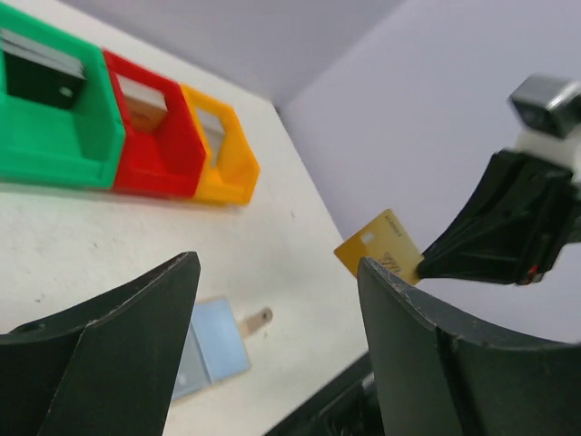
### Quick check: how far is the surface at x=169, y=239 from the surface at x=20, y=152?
Around 192 millimeters.

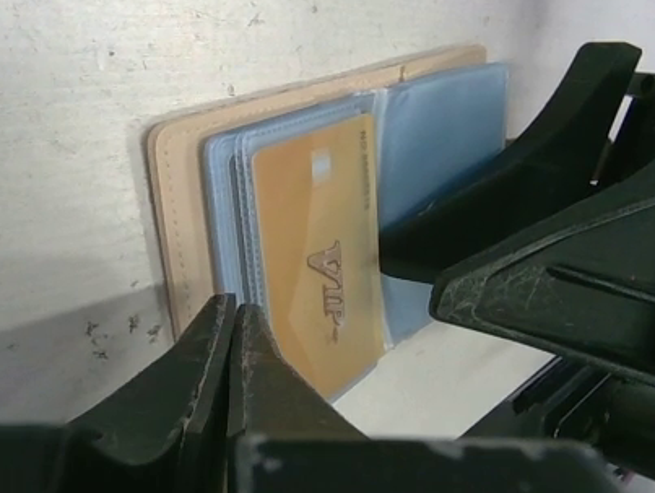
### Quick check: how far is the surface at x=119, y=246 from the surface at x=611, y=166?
Around 186 millimeters.

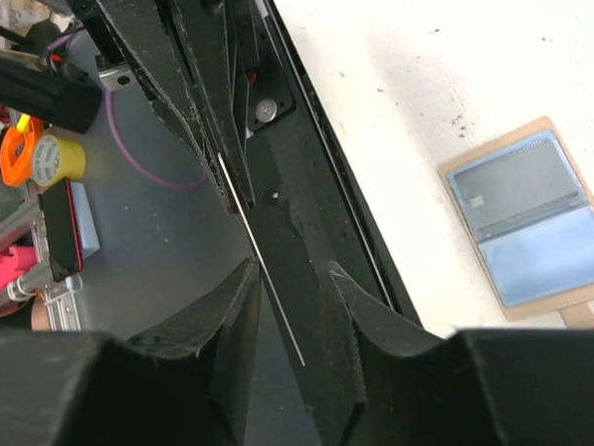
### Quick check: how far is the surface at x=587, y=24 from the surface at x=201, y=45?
Around 362 millimeters.

